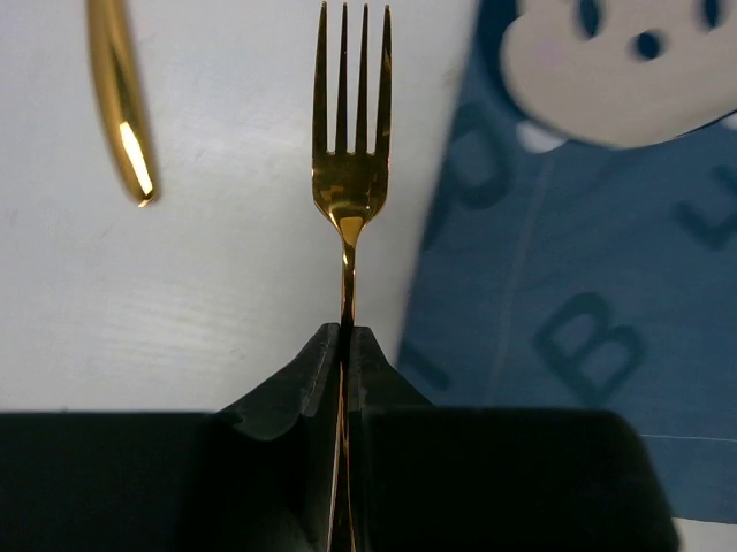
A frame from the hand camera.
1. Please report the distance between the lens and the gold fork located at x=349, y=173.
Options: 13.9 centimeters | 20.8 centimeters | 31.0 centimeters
13.9 centimeters
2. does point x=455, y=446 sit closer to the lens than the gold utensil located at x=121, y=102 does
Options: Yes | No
Yes
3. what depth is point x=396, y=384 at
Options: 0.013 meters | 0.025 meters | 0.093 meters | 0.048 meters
0.093 meters
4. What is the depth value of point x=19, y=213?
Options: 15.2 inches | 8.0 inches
8.0 inches
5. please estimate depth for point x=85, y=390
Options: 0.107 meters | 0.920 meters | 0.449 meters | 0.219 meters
0.219 meters
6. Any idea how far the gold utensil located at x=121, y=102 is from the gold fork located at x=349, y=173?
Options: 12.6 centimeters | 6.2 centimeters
12.6 centimeters
